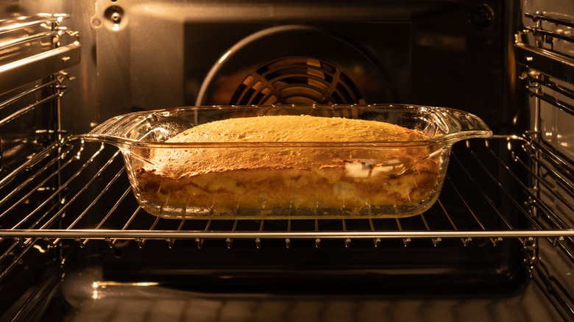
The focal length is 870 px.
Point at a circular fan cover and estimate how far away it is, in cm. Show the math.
Pixel: (296, 71)
Opposite edges: (210, 71), (384, 71)
Apparent size = 384 - 210 = 174 px
Actual size ≈ 18.3 cm
Depth = focal length × actual size / apparent size = 870 × 18.3 / 174 = 91.5 cm
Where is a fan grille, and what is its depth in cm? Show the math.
Pixel: (296, 84)
Opposite edges: (238, 86), (352, 83)
Apparent size = √((352 - 238)² + (86 - 83)²) = 114 px
Actual size ≈ 12.3 cm
Depth = focal length × actual size / apparent size = 870 × 12.3 / 114 = 93.9 cm
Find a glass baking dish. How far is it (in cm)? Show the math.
Pixel: (288, 163)
Opposite edges: (88, 140), (489, 134)
Apparent size = √((489 - 88)² + (140 - 134)²) = 401 px
Actual size ≈ 35.3 cm
Depth = focal length × actual size / apparent size = 870 × 35.3 / 401 = 76.6 cm
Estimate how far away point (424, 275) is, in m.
0.92
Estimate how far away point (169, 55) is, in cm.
92.3
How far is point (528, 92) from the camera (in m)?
0.89
